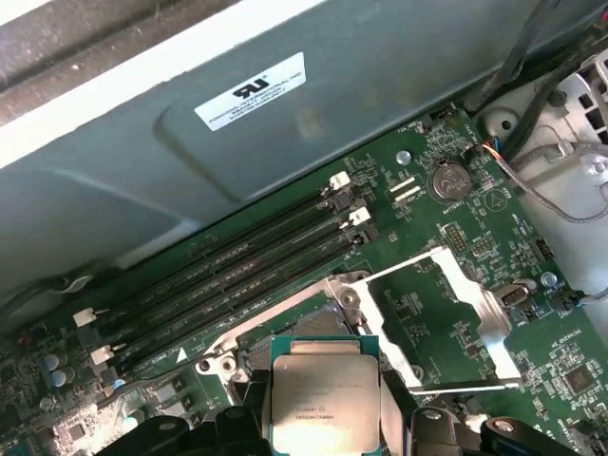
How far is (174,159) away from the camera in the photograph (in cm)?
11.0

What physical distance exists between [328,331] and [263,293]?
0.126 ft

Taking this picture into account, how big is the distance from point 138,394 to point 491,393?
185mm

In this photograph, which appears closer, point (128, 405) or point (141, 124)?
point (141, 124)

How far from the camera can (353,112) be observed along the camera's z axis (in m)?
0.155

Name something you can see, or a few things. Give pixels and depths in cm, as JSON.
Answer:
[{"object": "cpu cover", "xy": [490, 323], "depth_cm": 14.3}, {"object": "case wall", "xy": [286, 142], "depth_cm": 14.8}]

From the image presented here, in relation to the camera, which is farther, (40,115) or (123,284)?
(123,284)

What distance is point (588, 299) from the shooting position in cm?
17.9

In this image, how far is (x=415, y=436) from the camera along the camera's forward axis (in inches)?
3.80

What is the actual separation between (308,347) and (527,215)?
14.3 centimetres

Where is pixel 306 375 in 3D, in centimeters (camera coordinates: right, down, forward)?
(0.1, 5.5, 14.5)

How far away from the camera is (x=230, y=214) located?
20.6 cm

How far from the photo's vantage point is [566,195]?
0.219 m

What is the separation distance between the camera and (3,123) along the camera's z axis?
5.4 cm

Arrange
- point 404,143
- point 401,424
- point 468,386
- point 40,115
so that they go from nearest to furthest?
1. point 40,115
2. point 401,424
3. point 468,386
4. point 404,143

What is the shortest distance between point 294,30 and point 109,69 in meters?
0.041

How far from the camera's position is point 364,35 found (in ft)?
0.320

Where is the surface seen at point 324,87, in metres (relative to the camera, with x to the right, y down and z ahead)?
(0.006, -0.045, 0.116)
